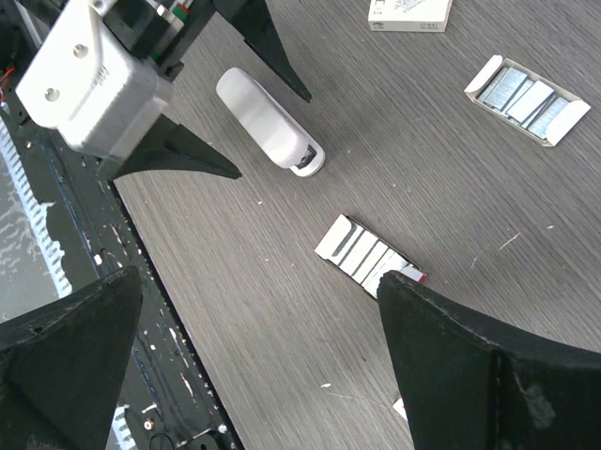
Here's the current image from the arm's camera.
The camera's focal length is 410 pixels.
Looking through the camera, the spot at pixel column 472, row 171 is about 11.5 inches away.
The depth of the spot at pixel column 53, row 37 is 5.4 inches.
Straight-line distance, the spot at pixel column 468, row 82 to the spot at pixel column 115, row 359: 11.2 inches.
The spot at pixel column 526, row 57 has a depth from the camera of 11.2 inches.
The additional distance from the camera to the spot at pixel column 468, row 82, beyond the spot at pixel column 115, row 359, is 7.0 inches.
